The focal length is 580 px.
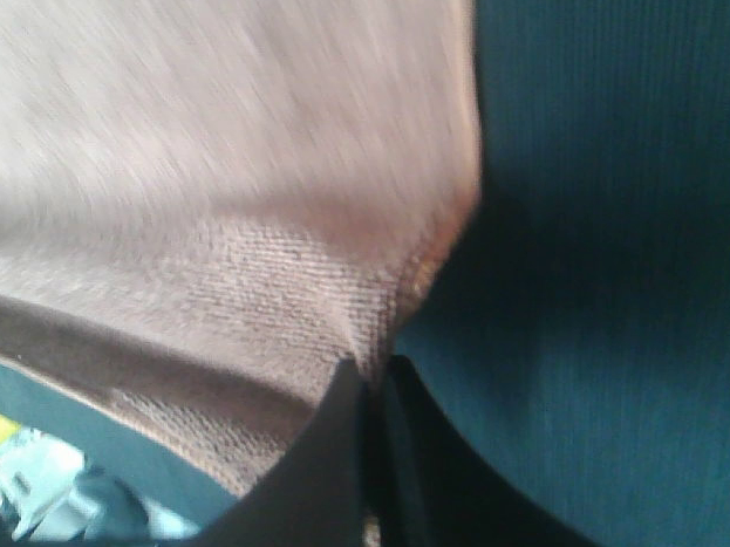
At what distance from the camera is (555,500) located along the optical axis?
0.162 m

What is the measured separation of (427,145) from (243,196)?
0.058m

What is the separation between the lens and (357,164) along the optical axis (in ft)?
0.453

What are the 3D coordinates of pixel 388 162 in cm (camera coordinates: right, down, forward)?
(0.5, -2.6, 13.4)

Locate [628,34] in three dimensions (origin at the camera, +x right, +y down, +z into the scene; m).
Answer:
(0.045, -0.041, 0.100)

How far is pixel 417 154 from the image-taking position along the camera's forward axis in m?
0.129

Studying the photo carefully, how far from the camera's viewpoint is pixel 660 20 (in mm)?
96

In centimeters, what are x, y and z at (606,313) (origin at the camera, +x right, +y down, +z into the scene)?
(5.2, 0.9, 12.7)

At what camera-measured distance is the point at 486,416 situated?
0.527 feet

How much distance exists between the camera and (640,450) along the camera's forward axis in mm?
139

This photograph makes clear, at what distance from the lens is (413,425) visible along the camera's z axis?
0.090 metres

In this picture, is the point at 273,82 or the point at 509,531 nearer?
the point at 509,531

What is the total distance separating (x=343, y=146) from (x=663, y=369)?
3.38 inches

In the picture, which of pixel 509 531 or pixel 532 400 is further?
pixel 532 400

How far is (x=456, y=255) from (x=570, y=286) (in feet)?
0.087

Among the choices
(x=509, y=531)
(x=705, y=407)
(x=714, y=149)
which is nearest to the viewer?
(x=509, y=531)

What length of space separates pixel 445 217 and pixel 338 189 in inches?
1.11

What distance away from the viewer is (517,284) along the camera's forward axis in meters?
0.135

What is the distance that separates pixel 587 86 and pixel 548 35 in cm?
1.2

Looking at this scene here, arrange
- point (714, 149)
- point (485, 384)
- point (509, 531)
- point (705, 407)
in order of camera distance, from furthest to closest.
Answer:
point (485, 384)
point (705, 407)
point (714, 149)
point (509, 531)

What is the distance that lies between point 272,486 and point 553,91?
0.086m

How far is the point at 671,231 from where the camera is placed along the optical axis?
112 millimetres

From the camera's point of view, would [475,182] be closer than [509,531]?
No
